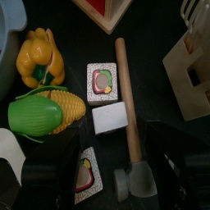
(1) camera to the yellow pepper seen at <39, 56> distance pls
I need it in centimeters.
Solution: 13.8 cm
(2) Please estimate how far the wooden mallet seen at <127, 98> lies from the spot at <94, 199>. I need it in centimeters.
Solution: 10.3 cm
(3) Checking: how far is the yellow pepper seen at <39, 56> from the plain white block seen at <109, 119>? I need it in centimeters.
Solution: 9.1 cm
(4) Depth-wise, which is further back, the wooden mallet seen at <127, 98> or the plain white block seen at <109, 119>?
Solution: The wooden mallet
(5) Is the spot at <94, 199> farther from the camera than the spot at <23, 107>? Return a boolean.
Solution: True
